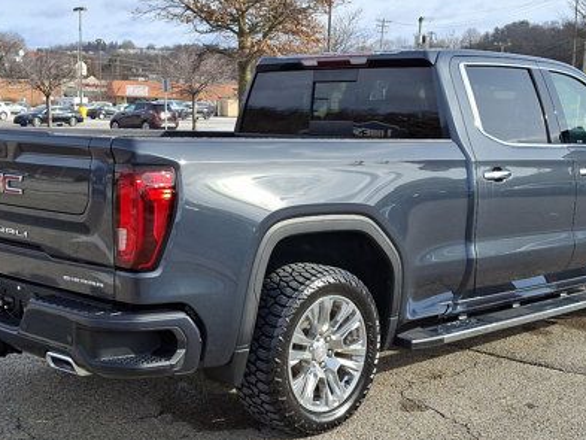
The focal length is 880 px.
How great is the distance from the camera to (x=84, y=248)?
3.57 meters

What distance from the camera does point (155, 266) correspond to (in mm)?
3459

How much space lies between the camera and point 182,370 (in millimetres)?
3578

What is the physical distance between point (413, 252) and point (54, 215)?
177 centimetres

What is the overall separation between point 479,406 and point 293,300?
1.32m

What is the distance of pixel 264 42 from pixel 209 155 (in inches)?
903

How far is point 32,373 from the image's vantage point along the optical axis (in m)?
5.01

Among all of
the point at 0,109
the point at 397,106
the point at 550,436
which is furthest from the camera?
the point at 0,109

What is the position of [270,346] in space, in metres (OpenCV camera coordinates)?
(-0.10, 0.55, 3.82)

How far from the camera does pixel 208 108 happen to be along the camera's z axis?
249 ft

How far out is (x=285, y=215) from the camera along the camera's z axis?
12.6ft

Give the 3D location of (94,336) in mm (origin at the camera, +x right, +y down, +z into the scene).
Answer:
(-777, 456, 3452)

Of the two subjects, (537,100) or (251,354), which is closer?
(251,354)

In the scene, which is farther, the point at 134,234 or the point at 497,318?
the point at 497,318

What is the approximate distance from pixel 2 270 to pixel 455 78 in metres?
2.60

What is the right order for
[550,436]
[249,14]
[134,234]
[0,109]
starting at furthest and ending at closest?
[0,109]
[249,14]
[550,436]
[134,234]

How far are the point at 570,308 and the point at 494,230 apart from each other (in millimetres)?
850

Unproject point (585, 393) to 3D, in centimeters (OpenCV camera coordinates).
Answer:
(159, 94, 478)

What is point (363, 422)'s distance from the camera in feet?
14.1

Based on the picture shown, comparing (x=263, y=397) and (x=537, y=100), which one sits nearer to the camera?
(x=263, y=397)

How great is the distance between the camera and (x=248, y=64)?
25.9 metres

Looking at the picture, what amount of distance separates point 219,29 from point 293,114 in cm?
2132

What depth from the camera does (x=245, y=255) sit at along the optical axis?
12.2ft
